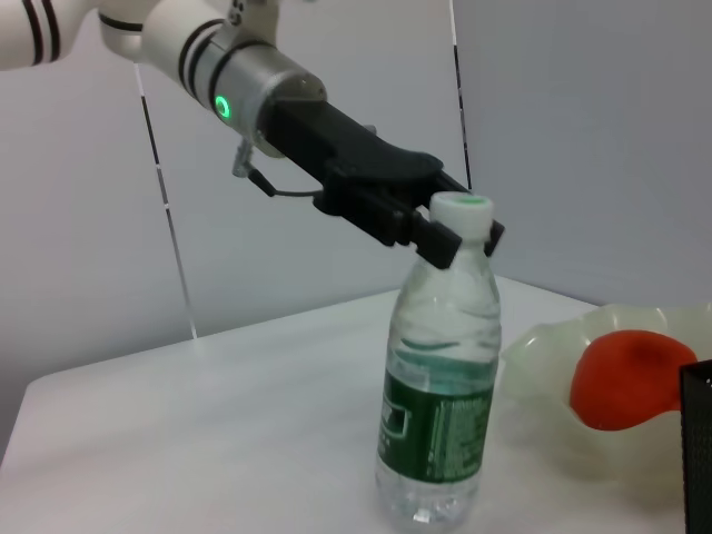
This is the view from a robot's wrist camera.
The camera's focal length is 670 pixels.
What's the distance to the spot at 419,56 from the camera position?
About 88.7 centimeters.
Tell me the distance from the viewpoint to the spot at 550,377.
About 50.3 centimeters.
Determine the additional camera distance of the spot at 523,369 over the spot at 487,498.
About 7.1 centimeters.
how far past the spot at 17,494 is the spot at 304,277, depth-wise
About 38.6 centimeters.
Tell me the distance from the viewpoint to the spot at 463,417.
About 35.6 centimeters.
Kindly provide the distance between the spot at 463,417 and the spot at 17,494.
About 35.7 centimeters.
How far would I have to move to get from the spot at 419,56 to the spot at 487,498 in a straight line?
About 63.2 centimeters.
